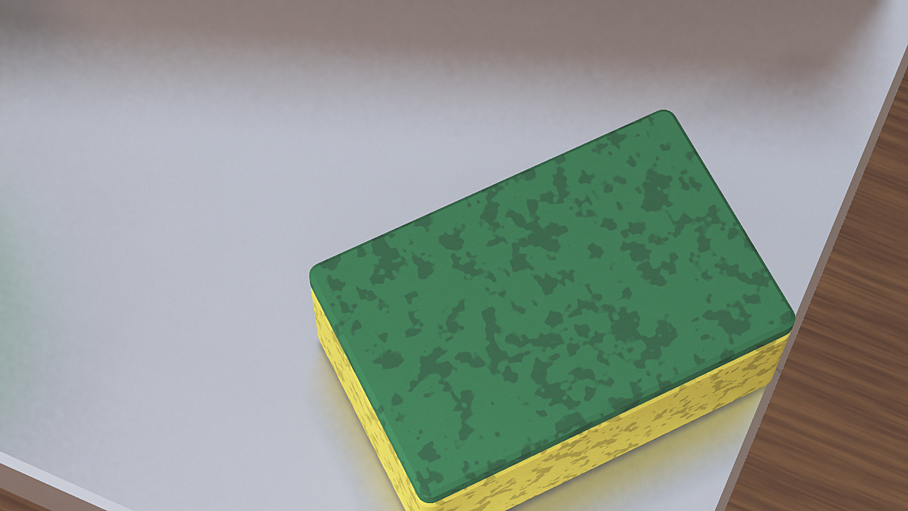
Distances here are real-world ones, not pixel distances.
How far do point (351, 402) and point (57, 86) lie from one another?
0.111m

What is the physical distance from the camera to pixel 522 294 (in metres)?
0.458

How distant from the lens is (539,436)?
44.5 cm

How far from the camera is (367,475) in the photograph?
0.482 meters

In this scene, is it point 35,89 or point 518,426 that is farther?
point 35,89

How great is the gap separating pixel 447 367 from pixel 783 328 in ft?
0.239

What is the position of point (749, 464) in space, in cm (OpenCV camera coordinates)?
(18.3, 13.0, 131.8)

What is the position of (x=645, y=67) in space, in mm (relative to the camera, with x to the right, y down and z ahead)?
(47, -46, 524)

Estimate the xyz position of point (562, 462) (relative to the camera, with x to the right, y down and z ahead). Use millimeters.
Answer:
(24, 45, 464)

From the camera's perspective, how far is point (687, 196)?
18.42 inches

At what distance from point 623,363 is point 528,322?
2.2cm

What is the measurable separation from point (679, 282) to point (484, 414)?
5.2cm

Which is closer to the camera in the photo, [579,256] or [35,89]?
[579,256]

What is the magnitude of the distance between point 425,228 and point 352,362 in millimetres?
35

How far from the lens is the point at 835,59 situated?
0.525m

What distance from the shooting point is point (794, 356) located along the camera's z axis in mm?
1347

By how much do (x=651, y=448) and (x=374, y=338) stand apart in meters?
0.074

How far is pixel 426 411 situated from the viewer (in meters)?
0.447

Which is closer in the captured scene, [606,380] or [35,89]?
[606,380]

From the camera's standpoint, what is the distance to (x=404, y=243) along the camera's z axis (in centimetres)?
46.3

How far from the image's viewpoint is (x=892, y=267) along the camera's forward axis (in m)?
1.372
